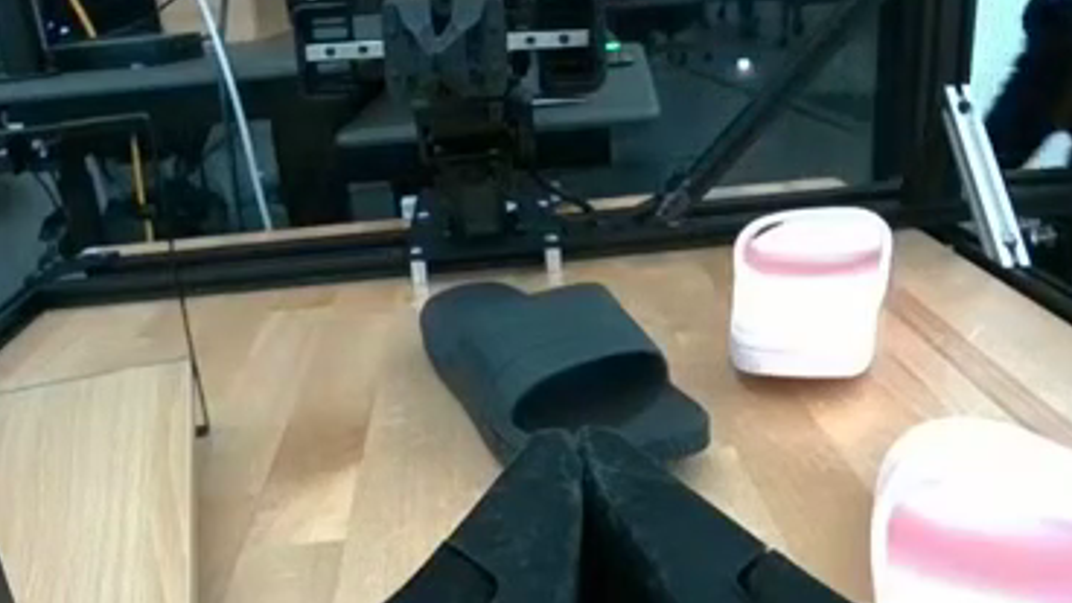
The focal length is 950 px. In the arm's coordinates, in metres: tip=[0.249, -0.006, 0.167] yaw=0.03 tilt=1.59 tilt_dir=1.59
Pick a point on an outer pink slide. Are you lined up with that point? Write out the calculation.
Outer pink slide: at (1035, 557)
Where the gripper would land if lowered straight down: below the image
Gap right in the image ≈ 0.173 m
Gap up in the image ≈ 0.191 m
Image right, in the arm's axes = (cos(yaw), sin(yaw)) = (cos(0.03), sin(0.03)) = (1.000, 0.030)
Image up, in the arm's axes = (-sin(yaw), cos(yaw)) = (-0.030, 1.000)
Move = gap right × image right + gap up × image up = 0.173 × (1.000, 0.030) + 0.191 × (-0.030, 1.000) = (0.167, 0.196) m
New position = tip + move = (0.249, -0.006) + (0.167, 0.196) = (0.416, 0.190) m
Distance to move = √(0.167² + 0.196²) = 0.257 m
Lined up (within 0.02 m)? 0.257 ≥ 0.02, so no
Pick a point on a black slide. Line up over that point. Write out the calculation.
Black slide: at (549, 359)
Where the gripper would land if lowered straight down: below the image
Gap right in the image ≈ 0.010 m
Gap up in the image ≈ 0.342 m
Image right, in the arm's axes = (cos(yaw), sin(yaw)) = (cos(0.03), sin(0.03)) = (1.000, 0.030)
Image up, in the arm's axes = (-sin(yaw), cos(yaw)) = (-0.030, 1.000)
Move = gap right × image right + gap up × image up = 0.010 × (1.000, 0.030) + 0.342 × (-0.030, 1.000) = (0.000, 0.342) m
New position = tip + move = (0.249, -0.006) + (0.000, 0.342) = (0.249, 0.336) m
Distance to move = √(0.000² + 0.342²) = 0.342 m
Lined up already (within 0.02 m)? 0.342 ≥ 0.02, so no
